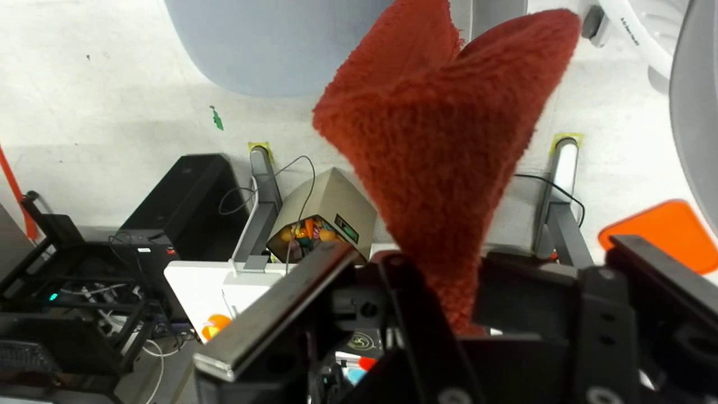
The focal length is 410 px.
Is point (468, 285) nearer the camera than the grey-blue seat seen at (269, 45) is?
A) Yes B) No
A)
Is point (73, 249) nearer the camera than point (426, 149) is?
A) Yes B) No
B)
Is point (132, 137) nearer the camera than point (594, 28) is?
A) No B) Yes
A)
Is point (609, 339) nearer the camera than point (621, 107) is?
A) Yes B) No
A)
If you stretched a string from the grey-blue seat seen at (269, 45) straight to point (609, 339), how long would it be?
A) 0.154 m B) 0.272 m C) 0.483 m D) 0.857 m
D)
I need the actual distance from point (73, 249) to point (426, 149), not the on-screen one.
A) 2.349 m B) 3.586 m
A)
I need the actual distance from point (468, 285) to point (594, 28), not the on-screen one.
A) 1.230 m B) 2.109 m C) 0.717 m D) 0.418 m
A)
